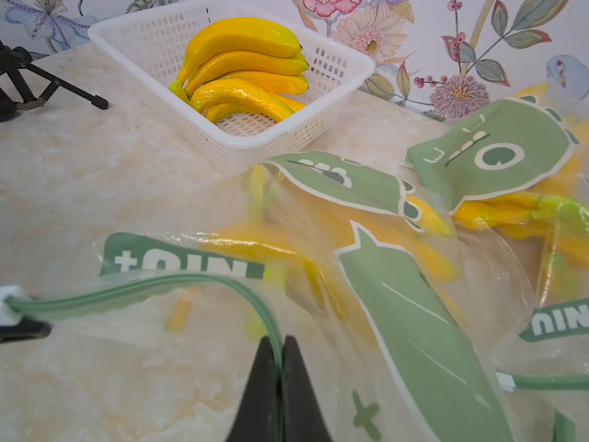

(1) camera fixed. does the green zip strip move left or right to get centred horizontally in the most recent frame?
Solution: Left
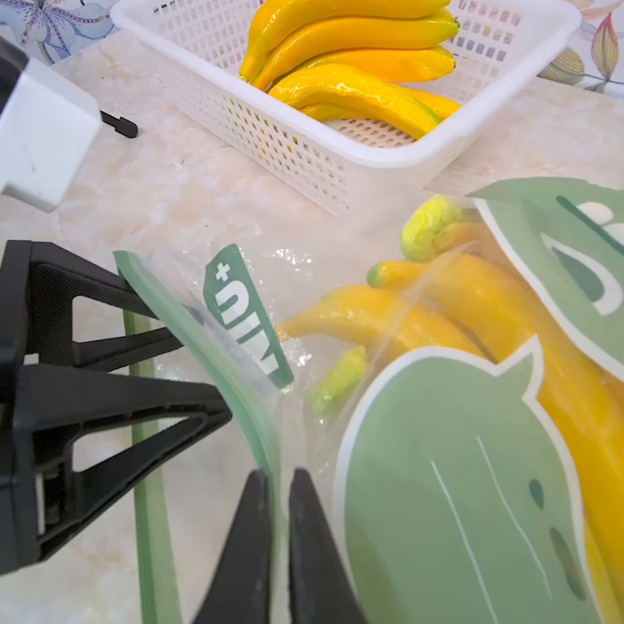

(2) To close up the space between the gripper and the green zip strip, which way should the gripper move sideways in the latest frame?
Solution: Left
